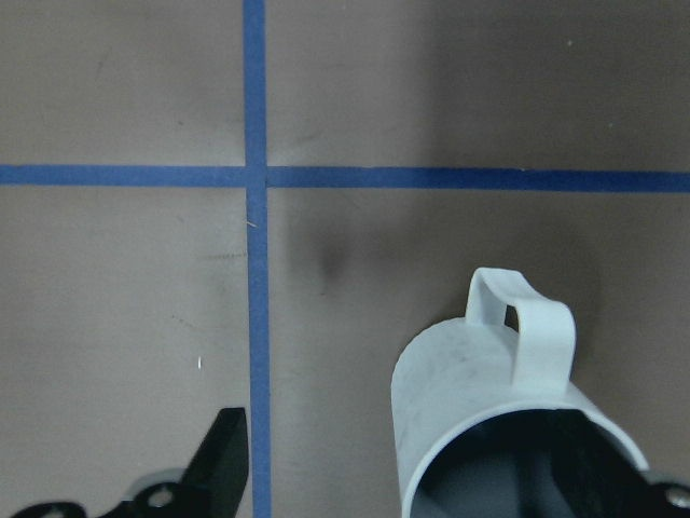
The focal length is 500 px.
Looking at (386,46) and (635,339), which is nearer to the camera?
(386,46)

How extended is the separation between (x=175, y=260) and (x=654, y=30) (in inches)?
9.18

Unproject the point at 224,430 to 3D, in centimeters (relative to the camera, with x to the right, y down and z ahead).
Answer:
(-3.3, 4.5, 13.2)

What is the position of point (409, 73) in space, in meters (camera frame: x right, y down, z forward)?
(0.026, -0.080, 0.215)

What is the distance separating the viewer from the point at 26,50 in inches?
8.42

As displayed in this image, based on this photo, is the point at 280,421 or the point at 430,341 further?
the point at 280,421

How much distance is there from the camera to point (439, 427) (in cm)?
15.9

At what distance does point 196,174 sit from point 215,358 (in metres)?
0.09

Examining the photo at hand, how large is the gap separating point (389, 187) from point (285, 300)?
0.07 metres

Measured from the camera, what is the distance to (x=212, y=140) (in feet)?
0.73

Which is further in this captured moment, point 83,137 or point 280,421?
point 280,421

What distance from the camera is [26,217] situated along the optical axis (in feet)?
0.76

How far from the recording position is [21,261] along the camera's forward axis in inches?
9.27

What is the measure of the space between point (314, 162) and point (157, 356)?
12.2cm

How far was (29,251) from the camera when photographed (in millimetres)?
234

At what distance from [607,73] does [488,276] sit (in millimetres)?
101

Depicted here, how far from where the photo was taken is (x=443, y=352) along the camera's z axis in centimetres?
20.5

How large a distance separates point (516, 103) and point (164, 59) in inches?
6.03

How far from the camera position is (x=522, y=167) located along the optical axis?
224 millimetres

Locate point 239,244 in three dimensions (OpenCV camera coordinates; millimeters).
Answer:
(-50, -8, 233)

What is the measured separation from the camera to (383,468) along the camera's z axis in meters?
0.26
